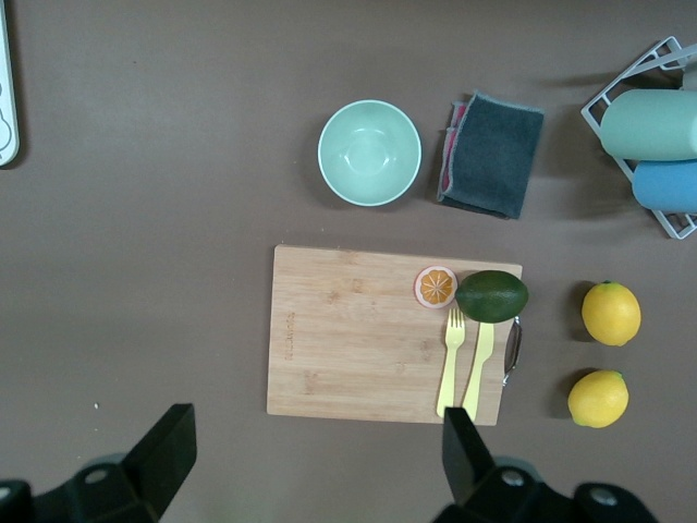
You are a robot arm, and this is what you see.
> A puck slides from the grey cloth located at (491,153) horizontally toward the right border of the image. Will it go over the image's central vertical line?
no
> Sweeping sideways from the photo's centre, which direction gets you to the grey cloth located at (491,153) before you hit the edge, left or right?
right
